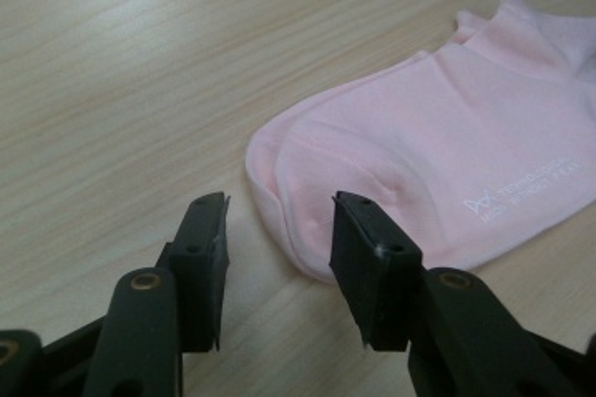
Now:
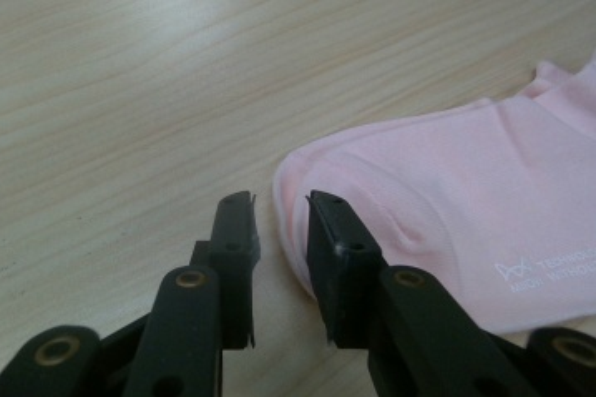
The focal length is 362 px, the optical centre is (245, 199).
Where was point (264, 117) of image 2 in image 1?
[168, 96]
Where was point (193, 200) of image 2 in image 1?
[91, 184]
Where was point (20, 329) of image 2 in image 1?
out of view
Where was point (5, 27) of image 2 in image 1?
out of view
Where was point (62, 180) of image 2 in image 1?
out of view
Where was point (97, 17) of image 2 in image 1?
out of view
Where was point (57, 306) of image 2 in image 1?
out of view
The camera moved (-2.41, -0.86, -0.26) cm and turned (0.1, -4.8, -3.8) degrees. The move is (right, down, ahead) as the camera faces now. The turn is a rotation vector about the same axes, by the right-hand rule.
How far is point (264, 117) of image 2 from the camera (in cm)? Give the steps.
Same point in image 1: (168, 96)
Lens distortion: small
Without the rotation = (168, 96) rotated by (-0.1, 4.8, 3.8) degrees = (206, 94)
Shift in x = 206 - 264 = -58 px
Pixels from centre = 206 - 245 = -39 px
Depth = (focal length * move right - pixels from centre * move ahead) / shift = (362 * (-2.41) - (-39) * (-0.26)) / (-58) = (-872.42 - 10.14) / (-58) = -882.56 / (-58) = 15.2 cm
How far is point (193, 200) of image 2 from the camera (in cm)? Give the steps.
Same point in image 1: (91, 184)
Lens distortion: small
Without the rotation = (91, 184) rotated by (-0.1, 4.8, 3.8) degrees = (127, 176)
Shift in x = 127 - 193 = -66 px
Pixels from centre = 127 - 245 = -118 px
Depth = (focal length * move right - pixels from centre * move ahead) / shift = (362 * (-2.41) - (-118) * (-0.26)) / (-66) = (-872.42 - 30.68) / (-66) = -903.1 / (-66) = 13.7 cm
